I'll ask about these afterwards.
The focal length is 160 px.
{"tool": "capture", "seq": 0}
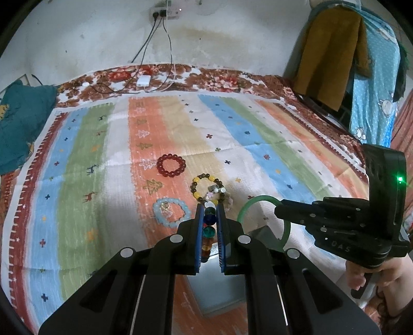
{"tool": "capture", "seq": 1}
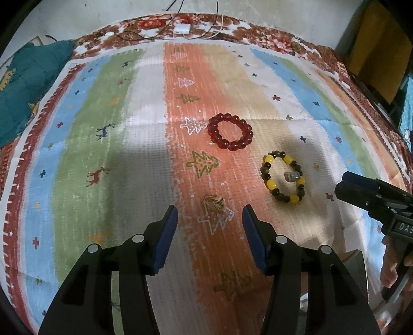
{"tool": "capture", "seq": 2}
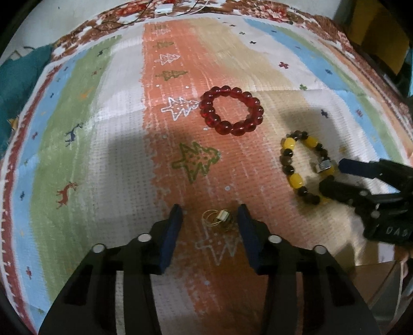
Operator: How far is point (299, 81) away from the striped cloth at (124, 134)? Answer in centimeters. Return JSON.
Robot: {"result_cm": 26.6}
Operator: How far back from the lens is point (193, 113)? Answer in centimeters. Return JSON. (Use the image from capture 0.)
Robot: {"result_cm": 57.0}
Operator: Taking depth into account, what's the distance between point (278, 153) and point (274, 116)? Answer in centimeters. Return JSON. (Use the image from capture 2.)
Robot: {"result_cm": 4.9}
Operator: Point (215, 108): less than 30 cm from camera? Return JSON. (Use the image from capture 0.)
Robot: {"result": false}
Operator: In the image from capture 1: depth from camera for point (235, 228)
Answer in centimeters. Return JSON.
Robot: {"result_cm": 16.5}
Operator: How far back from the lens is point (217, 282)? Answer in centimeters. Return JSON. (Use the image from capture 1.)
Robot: {"result_cm": 13.1}
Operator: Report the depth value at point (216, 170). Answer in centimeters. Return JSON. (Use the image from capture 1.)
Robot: {"result_cm": 20.1}
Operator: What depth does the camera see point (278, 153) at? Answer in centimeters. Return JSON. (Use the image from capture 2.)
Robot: {"result_cm": 14.5}
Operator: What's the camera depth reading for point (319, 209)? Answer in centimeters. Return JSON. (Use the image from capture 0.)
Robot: {"result_cm": 14.9}
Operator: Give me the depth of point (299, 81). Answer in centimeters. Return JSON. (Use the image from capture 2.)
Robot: {"result_cm": 20.1}
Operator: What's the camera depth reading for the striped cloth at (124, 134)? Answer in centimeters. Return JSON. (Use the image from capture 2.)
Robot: {"result_cm": 14.7}
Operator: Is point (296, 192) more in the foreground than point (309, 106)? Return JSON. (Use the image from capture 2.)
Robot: {"result": true}
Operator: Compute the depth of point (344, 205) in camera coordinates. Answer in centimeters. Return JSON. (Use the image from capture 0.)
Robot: {"result_cm": 13.6}
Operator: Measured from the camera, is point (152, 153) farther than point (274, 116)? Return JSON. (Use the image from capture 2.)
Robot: {"result": false}
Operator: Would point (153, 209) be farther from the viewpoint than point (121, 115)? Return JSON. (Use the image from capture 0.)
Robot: {"result": false}
